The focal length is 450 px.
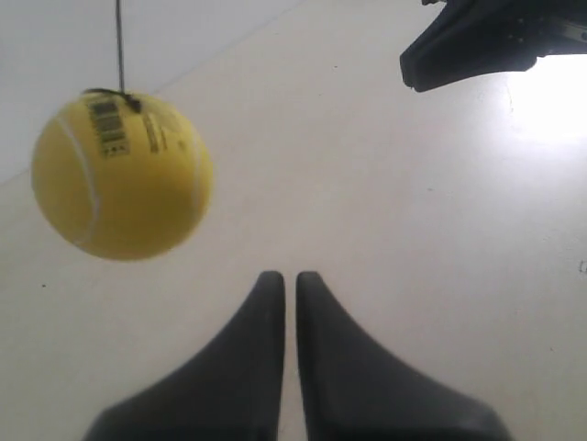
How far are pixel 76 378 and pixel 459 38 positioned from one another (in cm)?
28.9

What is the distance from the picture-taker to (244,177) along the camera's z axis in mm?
430

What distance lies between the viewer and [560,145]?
42.8 cm

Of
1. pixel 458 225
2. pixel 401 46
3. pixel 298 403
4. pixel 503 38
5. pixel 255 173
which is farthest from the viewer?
pixel 401 46

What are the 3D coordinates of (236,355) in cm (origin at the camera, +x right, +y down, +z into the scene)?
(-0.9, 2.5, 7.4)

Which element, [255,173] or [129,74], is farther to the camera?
[129,74]

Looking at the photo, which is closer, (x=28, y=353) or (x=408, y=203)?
(x=28, y=353)

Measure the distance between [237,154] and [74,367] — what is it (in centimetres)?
24.3

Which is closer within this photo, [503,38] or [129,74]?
[503,38]

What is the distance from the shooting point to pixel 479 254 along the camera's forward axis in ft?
1.098

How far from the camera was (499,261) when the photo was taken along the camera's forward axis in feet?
1.076

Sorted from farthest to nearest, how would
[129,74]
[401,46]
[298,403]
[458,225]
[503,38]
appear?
[401,46] → [129,74] → [458,225] → [298,403] → [503,38]

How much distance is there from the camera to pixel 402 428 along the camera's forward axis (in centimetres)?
5.1

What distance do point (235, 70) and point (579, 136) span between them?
1.356 ft

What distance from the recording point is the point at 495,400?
0.253 metres

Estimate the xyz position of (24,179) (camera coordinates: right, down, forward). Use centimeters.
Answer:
(-26.6, -2.0, 45.3)

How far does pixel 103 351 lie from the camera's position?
29.6cm

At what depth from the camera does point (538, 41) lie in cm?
20.2

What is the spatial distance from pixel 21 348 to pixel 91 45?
304 millimetres

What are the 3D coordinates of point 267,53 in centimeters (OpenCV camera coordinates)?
(-3.5, -21.0, 65.2)

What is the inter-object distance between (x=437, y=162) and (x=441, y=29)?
0.227 m

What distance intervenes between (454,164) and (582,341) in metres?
0.187

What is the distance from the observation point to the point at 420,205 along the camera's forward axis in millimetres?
380
